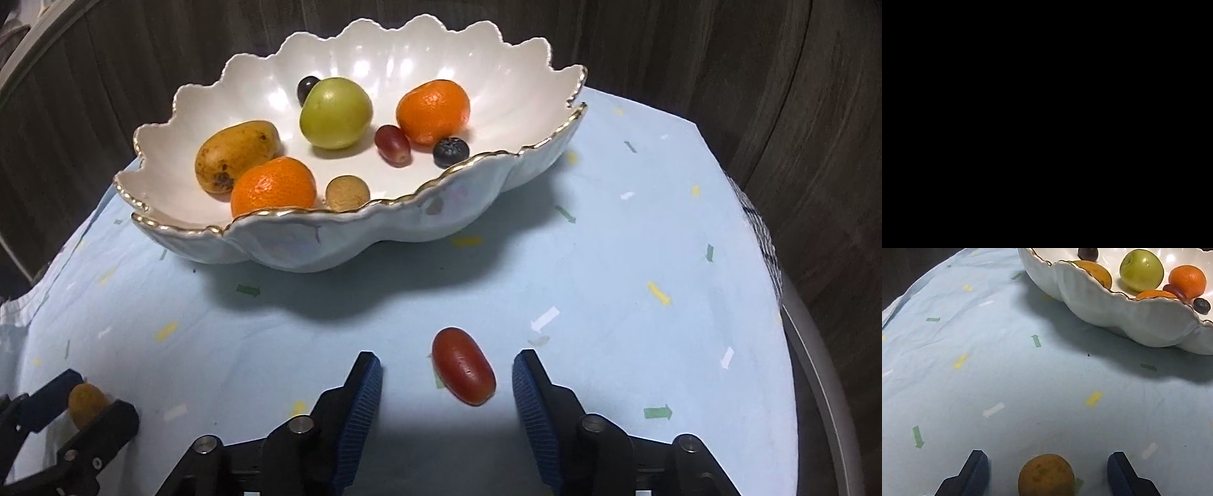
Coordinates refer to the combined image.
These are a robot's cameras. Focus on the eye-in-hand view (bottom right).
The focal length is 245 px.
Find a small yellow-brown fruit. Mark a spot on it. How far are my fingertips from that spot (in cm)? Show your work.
Where the fingertips would meet: pixel (1047, 457), depth ~ 13.1 cm
Small yellow-brown fruit: pixel (1045, 484), depth ~ 9.5 cm
Forward = object depth - fingertip depth = 9.5 - 13.1 = -3.6 cm
Right of the fingertips ~ -0.1 cm
Down from the fingertips ~ 0.2 cm
Distance = sqrt(forward**2 + right**2 + down**2) = sqrt((-3.6)**2 + (-0.1)**2 + 0.2**2) = 3.6 cm
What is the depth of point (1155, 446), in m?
0.132
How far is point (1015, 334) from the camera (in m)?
0.190
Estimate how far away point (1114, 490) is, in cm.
10.3
